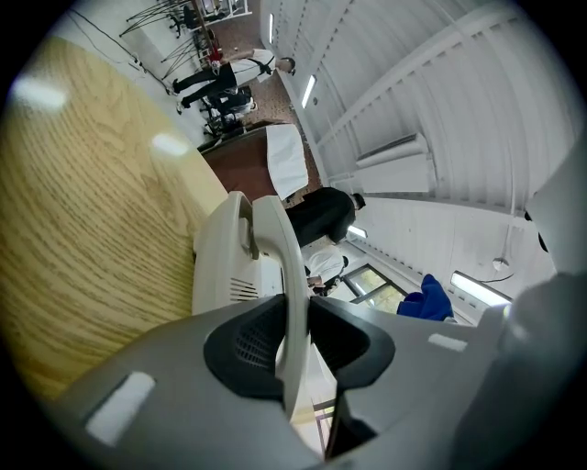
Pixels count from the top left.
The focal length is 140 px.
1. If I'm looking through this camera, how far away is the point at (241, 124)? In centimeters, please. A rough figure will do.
221 cm.
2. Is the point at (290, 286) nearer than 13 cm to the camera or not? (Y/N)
Y.
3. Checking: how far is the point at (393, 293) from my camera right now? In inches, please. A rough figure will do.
101 in.
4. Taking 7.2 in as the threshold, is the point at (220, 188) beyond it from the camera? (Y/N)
Y.
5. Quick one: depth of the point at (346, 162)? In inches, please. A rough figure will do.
131 in.
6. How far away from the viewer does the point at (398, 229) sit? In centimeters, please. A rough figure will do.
249 cm.
